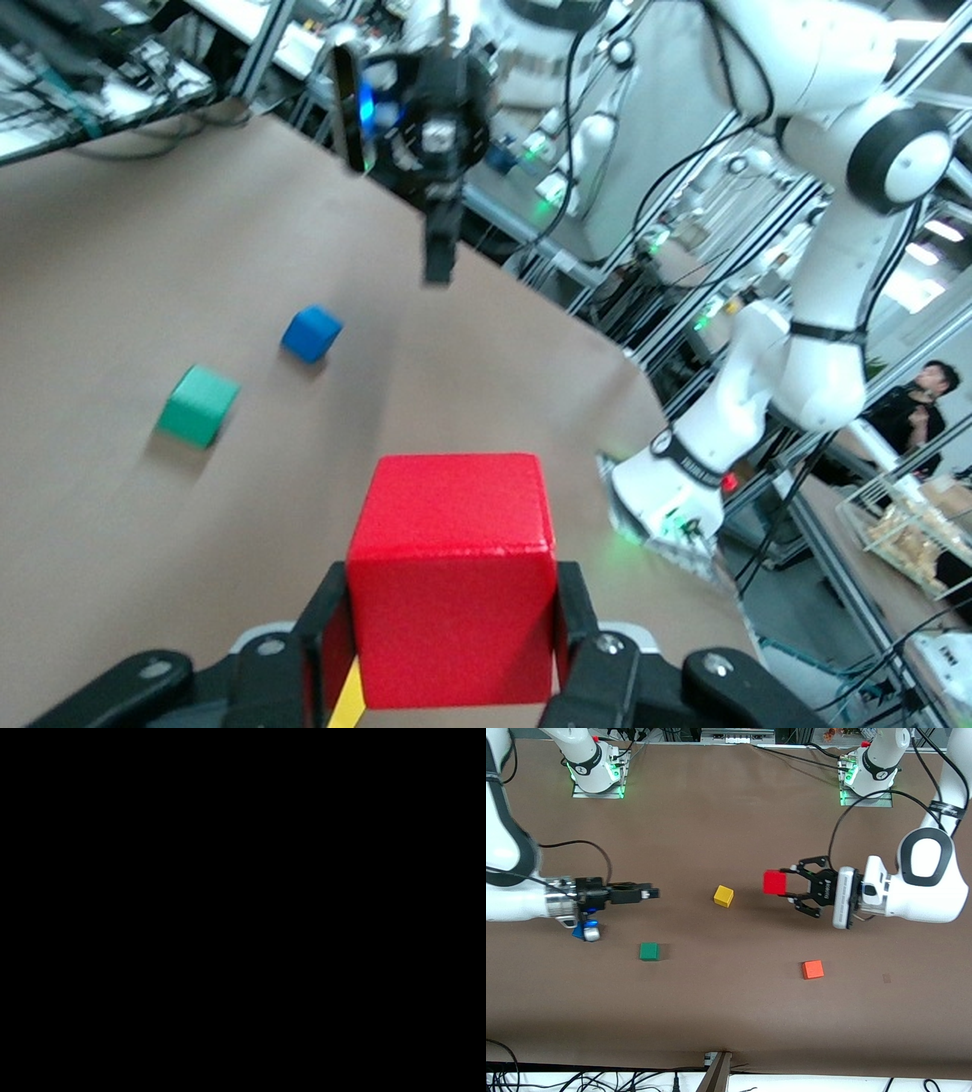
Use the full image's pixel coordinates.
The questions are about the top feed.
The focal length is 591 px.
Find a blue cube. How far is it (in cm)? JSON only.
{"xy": [312, 333], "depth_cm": 76.0}
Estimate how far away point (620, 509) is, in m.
0.98
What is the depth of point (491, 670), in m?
0.14
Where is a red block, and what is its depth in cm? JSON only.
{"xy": [451, 597], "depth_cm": 13.7}
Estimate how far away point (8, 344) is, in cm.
52.9
